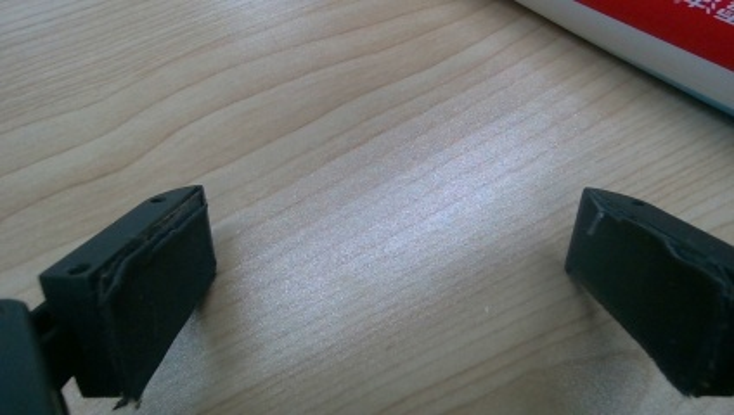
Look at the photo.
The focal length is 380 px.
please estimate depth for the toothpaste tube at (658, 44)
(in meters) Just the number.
0.111
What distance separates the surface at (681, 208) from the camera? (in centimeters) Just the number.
10.9
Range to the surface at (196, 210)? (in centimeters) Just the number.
8.1
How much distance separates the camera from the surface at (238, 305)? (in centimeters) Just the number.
9.7
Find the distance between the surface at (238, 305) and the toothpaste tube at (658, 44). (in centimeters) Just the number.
14.2
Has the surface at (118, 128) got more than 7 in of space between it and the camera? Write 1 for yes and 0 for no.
0
